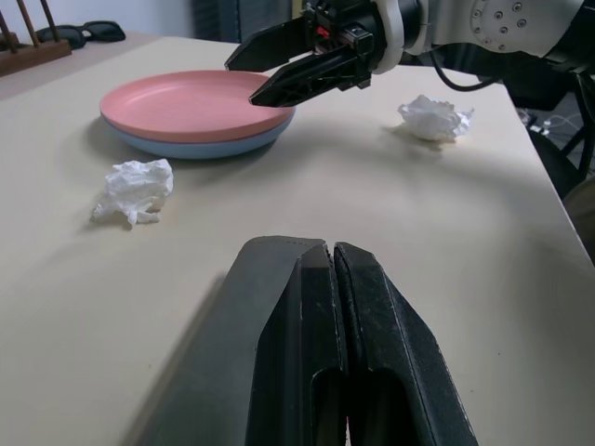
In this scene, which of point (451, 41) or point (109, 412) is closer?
point (109, 412)

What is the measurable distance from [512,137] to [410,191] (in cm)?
19.4

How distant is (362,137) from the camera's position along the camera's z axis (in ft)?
1.249

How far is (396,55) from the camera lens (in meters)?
0.259

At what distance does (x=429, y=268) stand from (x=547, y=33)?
0.189 meters

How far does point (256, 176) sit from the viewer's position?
0.313 m

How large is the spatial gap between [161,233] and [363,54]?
18.2 cm

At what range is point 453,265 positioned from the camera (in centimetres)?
24.0

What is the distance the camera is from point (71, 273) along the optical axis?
8.61 inches

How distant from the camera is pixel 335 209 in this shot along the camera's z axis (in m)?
0.281

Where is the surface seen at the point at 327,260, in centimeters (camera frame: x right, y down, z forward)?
(0.7, 0.8, 8.0)

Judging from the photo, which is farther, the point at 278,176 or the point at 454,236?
the point at 278,176

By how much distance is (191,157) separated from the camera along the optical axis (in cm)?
31.2

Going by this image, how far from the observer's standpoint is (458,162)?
353 millimetres

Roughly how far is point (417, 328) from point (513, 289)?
19.8cm

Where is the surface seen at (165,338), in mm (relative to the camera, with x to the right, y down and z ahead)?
(-67, 59, 187)

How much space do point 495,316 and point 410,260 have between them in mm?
58

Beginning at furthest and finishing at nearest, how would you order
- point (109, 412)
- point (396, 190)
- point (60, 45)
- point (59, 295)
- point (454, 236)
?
point (60, 45), point (396, 190), point (454, 236), point (59, 295), point (109, 412)

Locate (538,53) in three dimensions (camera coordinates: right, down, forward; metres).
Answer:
(0.179, -0.127, 0.267)

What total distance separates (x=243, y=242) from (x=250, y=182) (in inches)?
2.91

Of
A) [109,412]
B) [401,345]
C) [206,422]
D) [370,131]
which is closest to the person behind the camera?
[401,345]

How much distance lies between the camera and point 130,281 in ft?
0.710

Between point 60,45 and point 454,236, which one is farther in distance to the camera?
point 60,45
